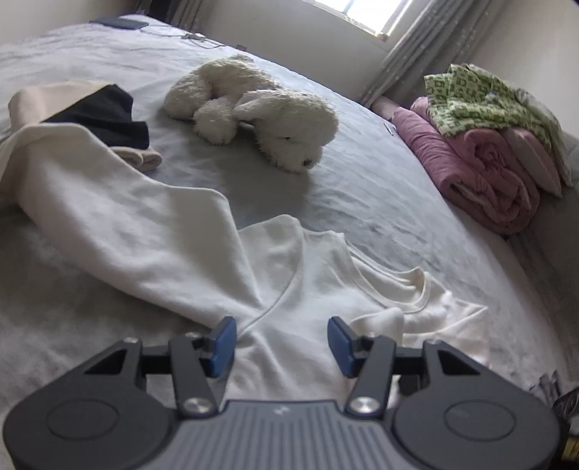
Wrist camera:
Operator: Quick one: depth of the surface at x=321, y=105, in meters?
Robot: The camera is 0.384 m from the surface at x=321, y=105.
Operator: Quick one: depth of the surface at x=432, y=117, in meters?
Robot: The depth is 0.902 m.
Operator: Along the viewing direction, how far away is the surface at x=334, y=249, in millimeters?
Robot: It's 308 mm away.
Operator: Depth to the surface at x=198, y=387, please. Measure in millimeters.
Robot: Roughly 65 mm.
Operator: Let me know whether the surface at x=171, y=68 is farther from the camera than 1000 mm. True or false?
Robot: false
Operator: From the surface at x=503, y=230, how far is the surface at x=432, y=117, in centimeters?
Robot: About 51.1 cm apart.
